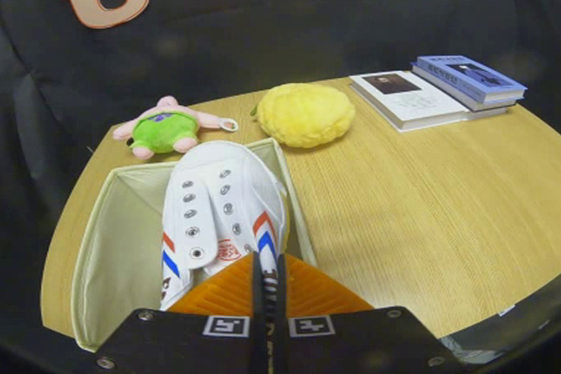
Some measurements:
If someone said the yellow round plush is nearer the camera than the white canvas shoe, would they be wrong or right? wrong
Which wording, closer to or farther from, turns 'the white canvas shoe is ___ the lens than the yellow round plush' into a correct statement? closer to
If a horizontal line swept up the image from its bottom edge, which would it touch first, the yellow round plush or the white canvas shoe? the white canvas shoe
